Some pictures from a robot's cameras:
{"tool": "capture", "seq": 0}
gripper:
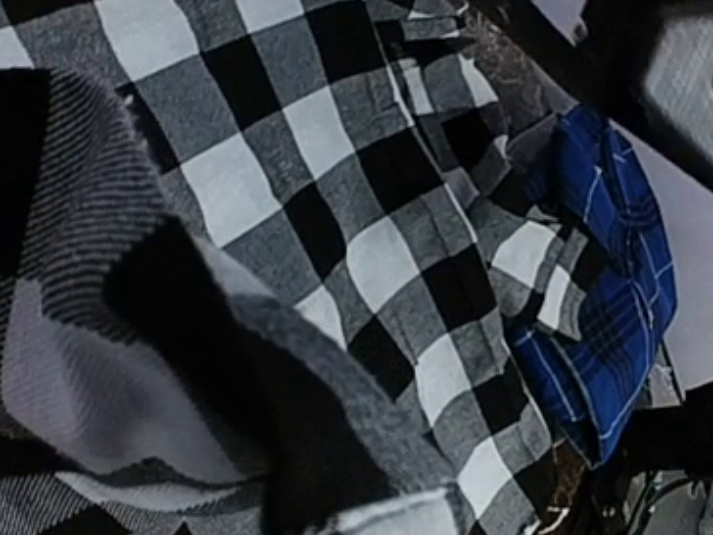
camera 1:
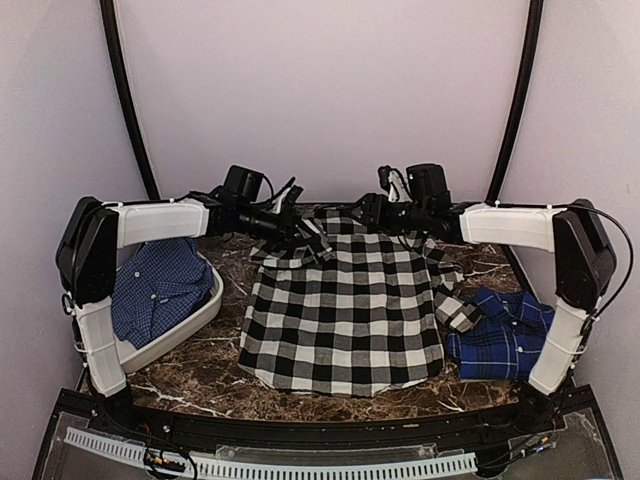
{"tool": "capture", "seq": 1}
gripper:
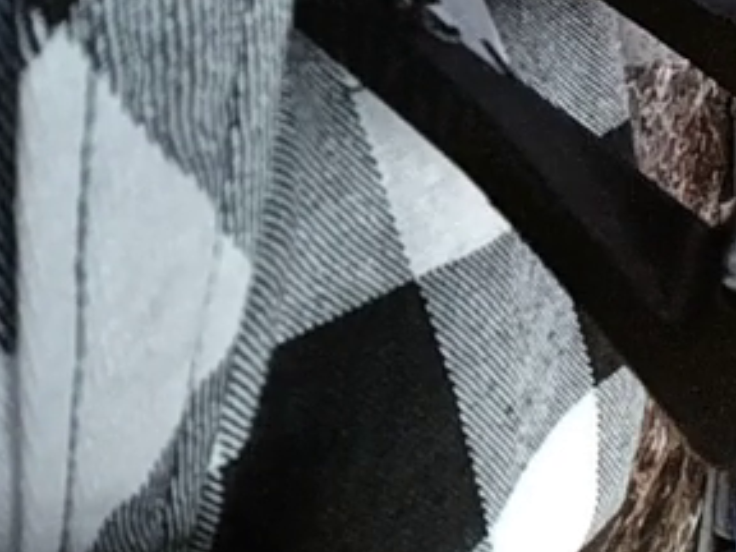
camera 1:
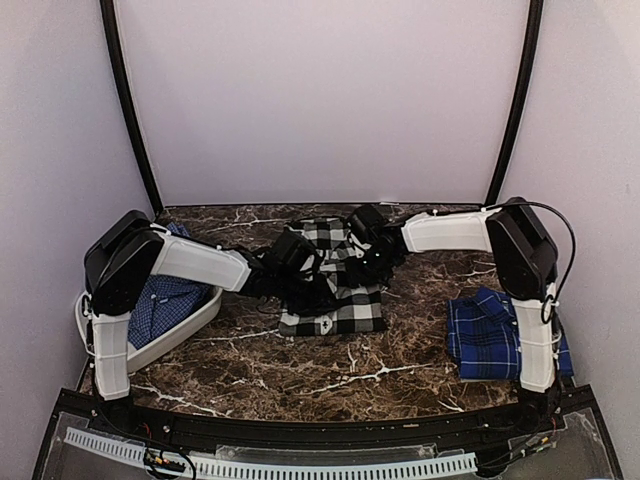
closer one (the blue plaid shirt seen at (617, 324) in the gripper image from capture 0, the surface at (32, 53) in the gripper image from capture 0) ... surface at (32, 53) in the gripper image from capture 0
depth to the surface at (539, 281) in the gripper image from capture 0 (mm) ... 419
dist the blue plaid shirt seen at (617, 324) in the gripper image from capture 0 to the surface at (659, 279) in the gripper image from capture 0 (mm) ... 146
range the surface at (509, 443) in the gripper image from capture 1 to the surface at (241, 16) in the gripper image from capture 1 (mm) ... 76
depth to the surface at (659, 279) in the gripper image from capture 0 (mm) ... 590
